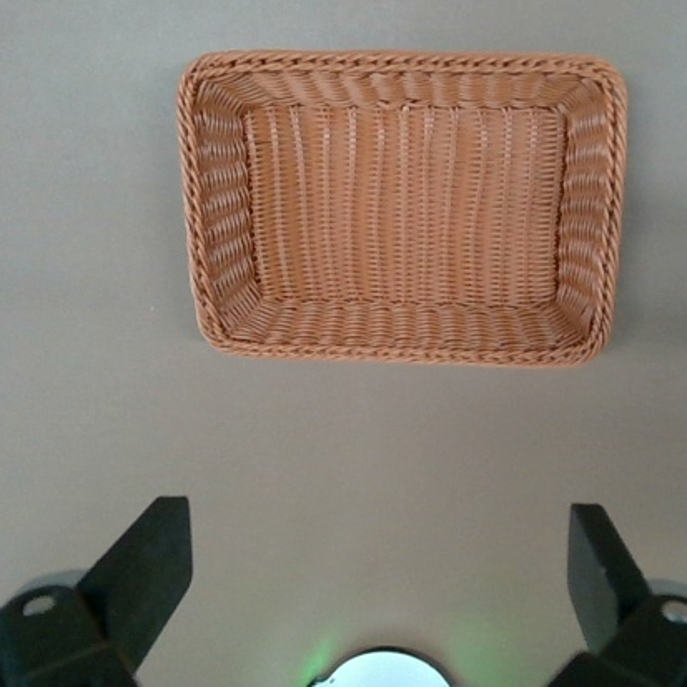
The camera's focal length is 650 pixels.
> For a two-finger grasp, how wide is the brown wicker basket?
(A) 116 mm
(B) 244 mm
B
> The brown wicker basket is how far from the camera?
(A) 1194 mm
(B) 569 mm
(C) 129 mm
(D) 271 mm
B
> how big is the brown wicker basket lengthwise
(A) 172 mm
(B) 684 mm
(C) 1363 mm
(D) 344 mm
D
